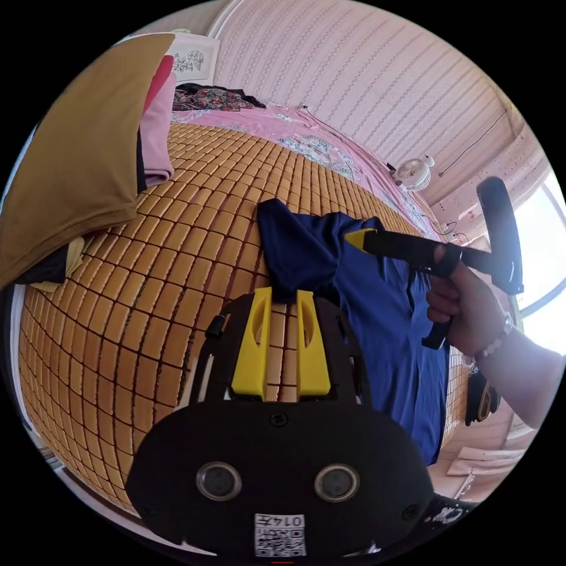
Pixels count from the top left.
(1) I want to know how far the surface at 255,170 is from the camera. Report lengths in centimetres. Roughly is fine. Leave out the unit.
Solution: 25
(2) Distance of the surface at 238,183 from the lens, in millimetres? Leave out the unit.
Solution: 220
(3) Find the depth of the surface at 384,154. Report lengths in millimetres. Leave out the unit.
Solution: 964
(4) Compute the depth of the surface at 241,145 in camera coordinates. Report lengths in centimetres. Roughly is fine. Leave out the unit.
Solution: 28
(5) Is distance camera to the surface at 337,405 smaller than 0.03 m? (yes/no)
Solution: no
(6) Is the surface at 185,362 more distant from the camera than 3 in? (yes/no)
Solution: yes
